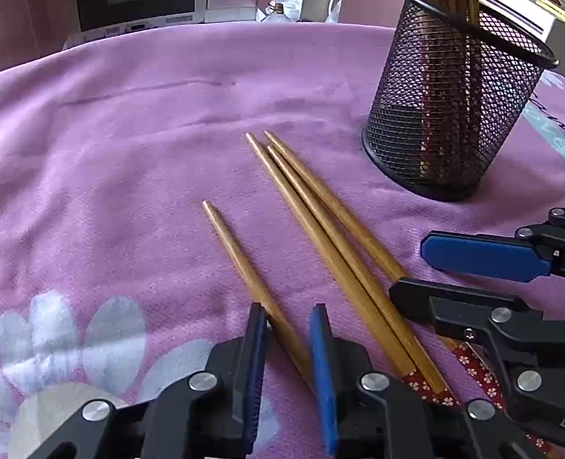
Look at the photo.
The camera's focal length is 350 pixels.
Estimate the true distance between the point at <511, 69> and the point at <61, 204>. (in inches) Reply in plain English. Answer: The real-world distance between the point at <511, 69> and the point at <61, 204> is approximately 8.4 inches.
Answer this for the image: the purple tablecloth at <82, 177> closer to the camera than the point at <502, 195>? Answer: yes
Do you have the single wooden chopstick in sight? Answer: yes
